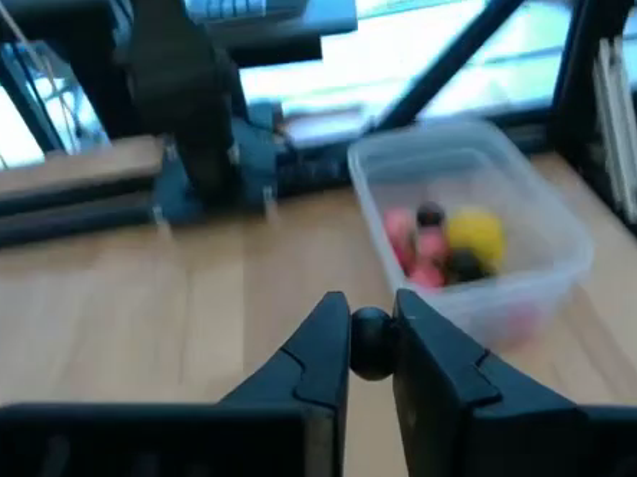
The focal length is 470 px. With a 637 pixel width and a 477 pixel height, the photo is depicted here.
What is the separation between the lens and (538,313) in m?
0.289

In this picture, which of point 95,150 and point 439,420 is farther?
point 95,150

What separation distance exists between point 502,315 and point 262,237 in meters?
0.210

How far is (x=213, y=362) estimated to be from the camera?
12.73 inches

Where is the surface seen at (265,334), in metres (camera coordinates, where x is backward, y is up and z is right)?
(-0.336, -0.069, -0.038)

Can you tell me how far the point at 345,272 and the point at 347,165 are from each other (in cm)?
12.2

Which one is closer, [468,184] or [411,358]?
[411,358]

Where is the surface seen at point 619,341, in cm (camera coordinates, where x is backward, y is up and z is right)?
(-29.7, -6.7, 19.6)

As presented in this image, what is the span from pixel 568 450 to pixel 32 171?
0.571m

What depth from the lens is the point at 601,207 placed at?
384 millimetres

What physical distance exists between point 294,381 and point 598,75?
0.442 metres

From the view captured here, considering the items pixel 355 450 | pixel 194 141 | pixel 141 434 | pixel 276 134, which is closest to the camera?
pixel 141 434

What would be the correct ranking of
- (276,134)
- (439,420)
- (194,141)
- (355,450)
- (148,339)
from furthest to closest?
1. (276,134)
2. (194,141)
3. (148,339)
4. (355,450)
5. (439,420)

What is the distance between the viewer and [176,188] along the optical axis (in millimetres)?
444

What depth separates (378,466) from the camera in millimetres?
263

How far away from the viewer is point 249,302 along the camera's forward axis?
14.06 inches

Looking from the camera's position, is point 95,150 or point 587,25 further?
point 95,150

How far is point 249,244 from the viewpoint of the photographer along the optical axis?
15.85 inches

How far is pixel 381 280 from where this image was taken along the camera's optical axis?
0.357 m

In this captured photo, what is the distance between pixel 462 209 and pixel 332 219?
0.114 metres

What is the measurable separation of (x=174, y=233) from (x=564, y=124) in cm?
37.6

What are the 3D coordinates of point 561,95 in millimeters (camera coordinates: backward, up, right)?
(-425, 133, 226)

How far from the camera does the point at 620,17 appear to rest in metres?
0.374
